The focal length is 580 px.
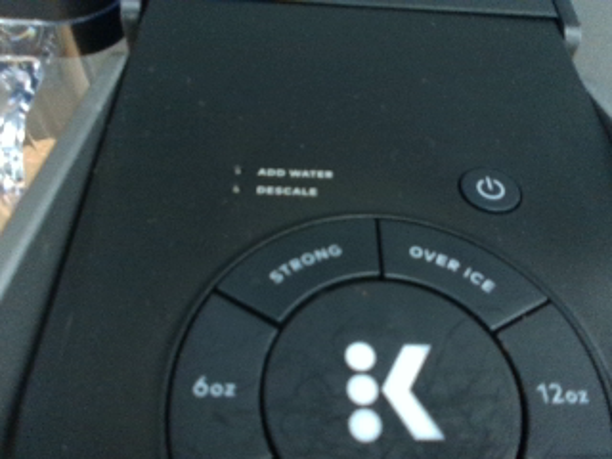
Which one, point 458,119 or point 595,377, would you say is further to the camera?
point 458,119

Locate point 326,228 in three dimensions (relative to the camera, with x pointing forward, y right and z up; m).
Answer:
(0.108, 0.002, 0.000)

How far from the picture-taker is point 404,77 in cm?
13.6

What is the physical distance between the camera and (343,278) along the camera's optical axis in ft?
0.33

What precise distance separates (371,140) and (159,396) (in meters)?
0.07

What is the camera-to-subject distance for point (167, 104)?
0.13 meters

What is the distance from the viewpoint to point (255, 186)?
11.4 centimetres

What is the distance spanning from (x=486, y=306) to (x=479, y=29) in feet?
0.27

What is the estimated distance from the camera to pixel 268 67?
0.14m

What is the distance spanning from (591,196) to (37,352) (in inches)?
4.17

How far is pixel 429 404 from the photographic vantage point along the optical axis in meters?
0.09

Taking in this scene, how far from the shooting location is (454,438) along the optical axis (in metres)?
0.09

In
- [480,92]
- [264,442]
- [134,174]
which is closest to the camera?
[264,442]

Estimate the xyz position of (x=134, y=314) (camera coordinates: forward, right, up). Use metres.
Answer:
(0.097, -0.030, -0.014)

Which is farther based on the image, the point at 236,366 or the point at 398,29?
the point at 398,29

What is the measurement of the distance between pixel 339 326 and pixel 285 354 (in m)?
0.01

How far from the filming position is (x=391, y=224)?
0.357 feet

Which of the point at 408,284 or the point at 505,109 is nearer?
the point at 408,284

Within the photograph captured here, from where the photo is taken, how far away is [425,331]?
0.318 feet

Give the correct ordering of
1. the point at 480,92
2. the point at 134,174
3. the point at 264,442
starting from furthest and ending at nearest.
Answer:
the point at 480,92, the point at 134,174, the point at 264,442

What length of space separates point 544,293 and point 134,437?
0.232ft

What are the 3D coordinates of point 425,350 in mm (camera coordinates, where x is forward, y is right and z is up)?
(95, 18, -20)

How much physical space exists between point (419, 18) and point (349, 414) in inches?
4.13
